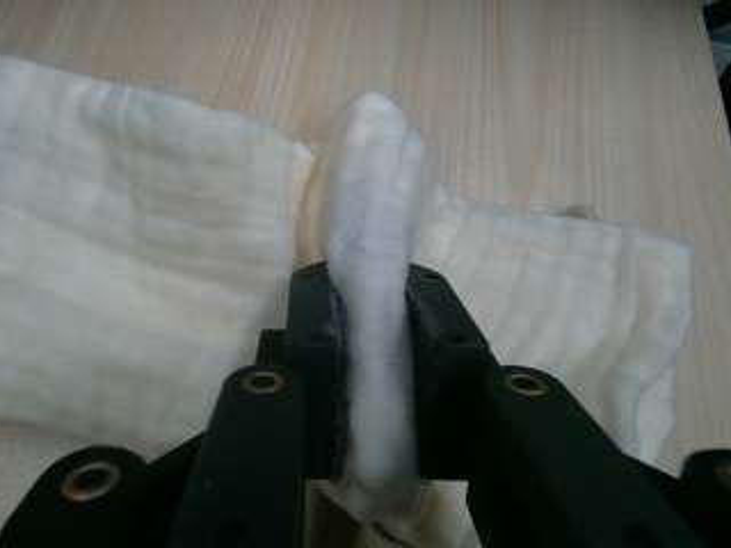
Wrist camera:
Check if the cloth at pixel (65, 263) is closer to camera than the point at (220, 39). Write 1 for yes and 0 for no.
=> 1
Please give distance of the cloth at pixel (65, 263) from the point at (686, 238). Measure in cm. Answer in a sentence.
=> The distance is about 15.7 cm.
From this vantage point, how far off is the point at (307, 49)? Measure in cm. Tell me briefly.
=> 14.9 cm, roughly.
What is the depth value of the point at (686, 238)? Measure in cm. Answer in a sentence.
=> It's roughly 14.6 cm from the lens.
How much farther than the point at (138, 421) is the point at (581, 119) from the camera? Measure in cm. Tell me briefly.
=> by 7.3 cm
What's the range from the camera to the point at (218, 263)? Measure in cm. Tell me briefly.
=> Somewhere near 9.7 cm.
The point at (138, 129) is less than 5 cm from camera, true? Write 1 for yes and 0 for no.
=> 0
